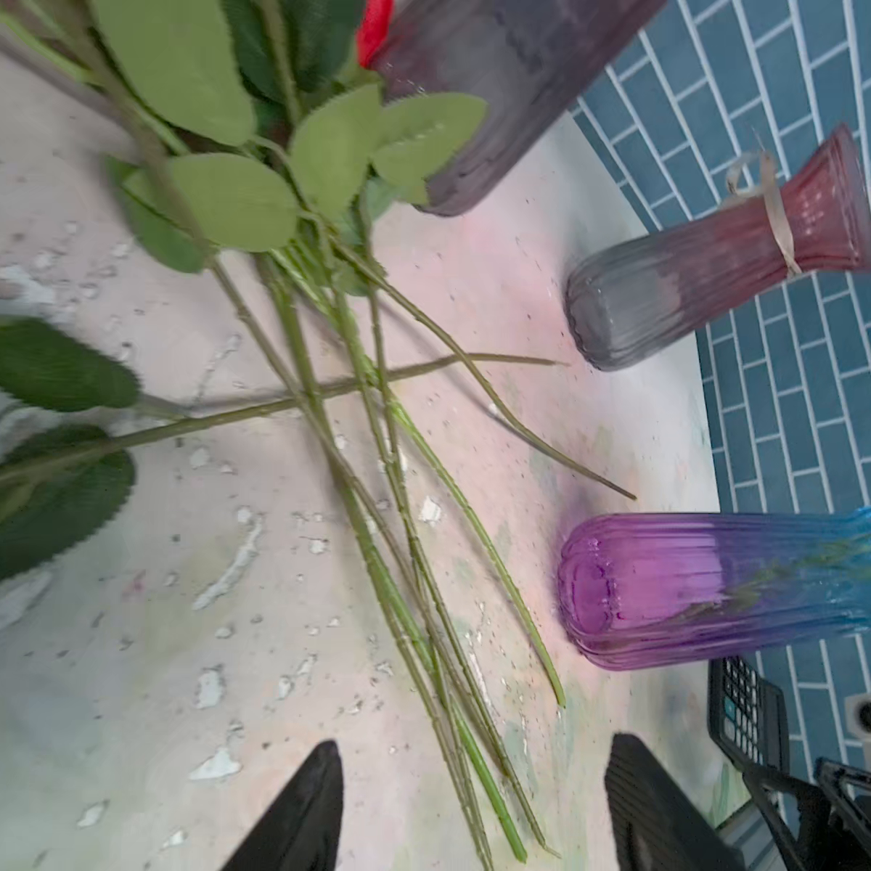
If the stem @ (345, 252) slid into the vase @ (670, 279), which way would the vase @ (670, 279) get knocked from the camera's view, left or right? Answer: Right.
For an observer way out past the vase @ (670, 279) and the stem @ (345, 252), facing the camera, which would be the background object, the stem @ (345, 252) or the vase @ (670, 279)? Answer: The stem.
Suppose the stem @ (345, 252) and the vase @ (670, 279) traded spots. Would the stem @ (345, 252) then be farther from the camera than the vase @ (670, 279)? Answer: Yes.
